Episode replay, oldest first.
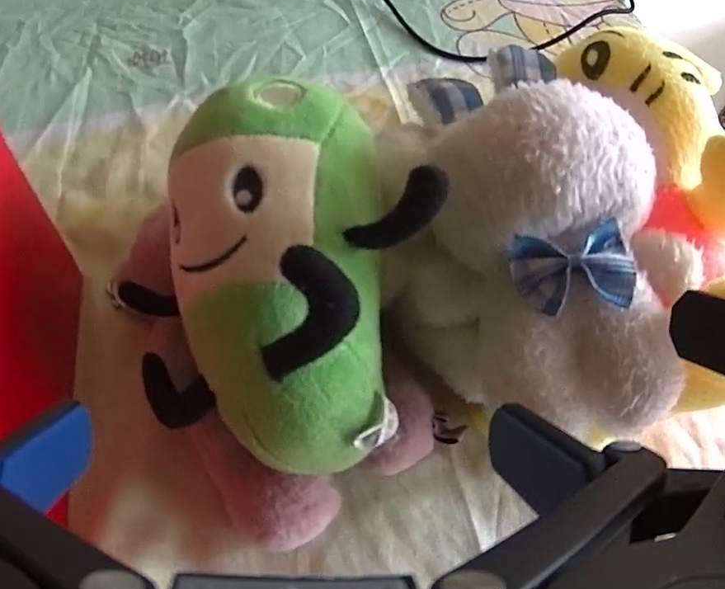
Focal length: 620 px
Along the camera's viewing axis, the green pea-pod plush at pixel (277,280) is 172mm out.
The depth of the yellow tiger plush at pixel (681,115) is 211mm.
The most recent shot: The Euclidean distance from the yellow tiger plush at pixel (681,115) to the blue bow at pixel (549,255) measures 97mm.
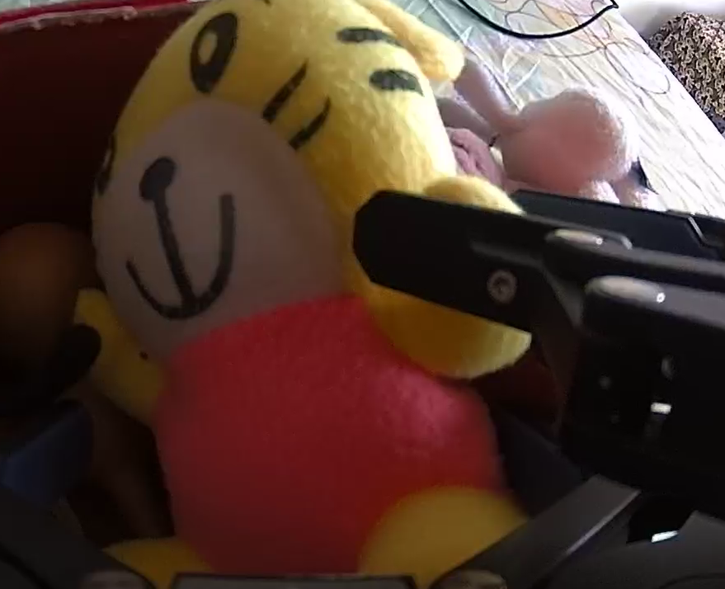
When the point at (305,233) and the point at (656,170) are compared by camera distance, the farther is the point at (656,170).
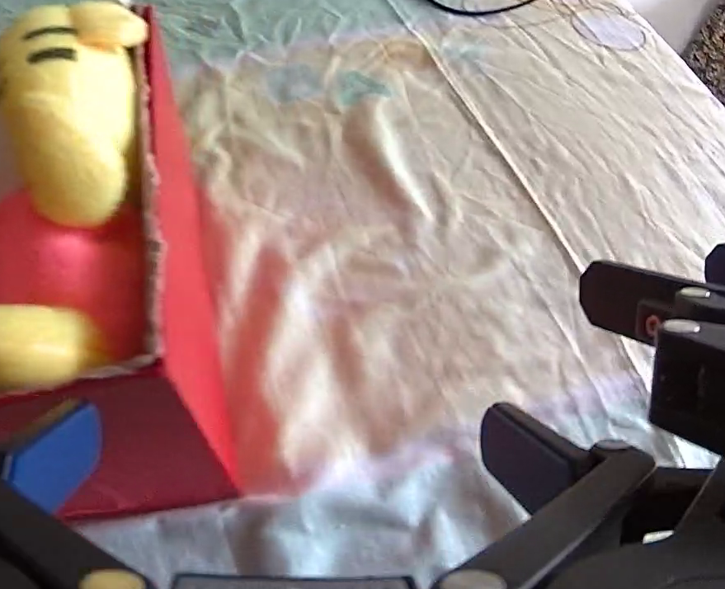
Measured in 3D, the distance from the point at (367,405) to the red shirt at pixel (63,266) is 154mm.
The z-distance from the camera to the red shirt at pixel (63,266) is 172mm.
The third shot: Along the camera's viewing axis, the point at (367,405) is 280mm out.
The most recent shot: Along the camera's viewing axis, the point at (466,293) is 314mm out.
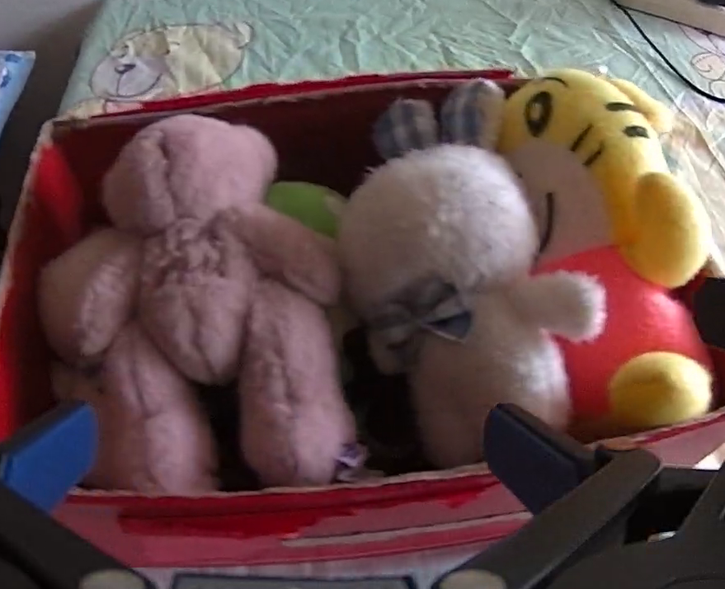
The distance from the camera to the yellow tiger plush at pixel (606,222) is 224mm.
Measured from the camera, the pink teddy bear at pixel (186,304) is 202mm away.
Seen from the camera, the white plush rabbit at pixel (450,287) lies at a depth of 210mm.
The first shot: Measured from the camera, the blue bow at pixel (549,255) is 177mm away.
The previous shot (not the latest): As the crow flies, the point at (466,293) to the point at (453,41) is 224mm.
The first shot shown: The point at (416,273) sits 205mm from the camera.
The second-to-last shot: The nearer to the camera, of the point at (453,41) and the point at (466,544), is the point at (466,544).
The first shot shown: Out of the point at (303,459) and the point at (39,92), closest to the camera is the point at (303,459).
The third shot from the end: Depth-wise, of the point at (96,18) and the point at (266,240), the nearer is the point at (266,240).
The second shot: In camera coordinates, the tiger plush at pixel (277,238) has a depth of 122mm.
